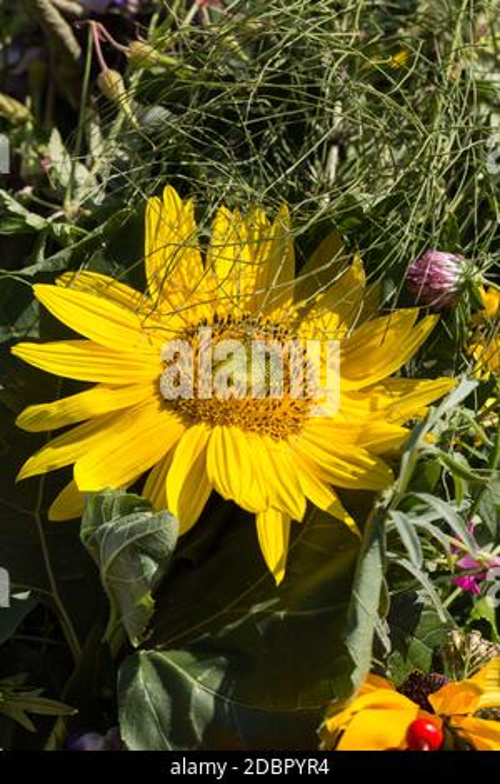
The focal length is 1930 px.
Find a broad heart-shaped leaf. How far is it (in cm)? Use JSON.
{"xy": [242, 644], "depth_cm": 62.8}
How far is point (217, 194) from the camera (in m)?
0.701
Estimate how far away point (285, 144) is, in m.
0.752
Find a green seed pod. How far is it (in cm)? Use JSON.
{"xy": [149, 57], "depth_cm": 74.1}
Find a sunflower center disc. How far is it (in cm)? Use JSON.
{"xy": [239, 376], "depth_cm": 64.7}
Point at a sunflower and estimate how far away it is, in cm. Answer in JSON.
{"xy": [234, 417], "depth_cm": 64.1}
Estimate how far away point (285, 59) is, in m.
0.730
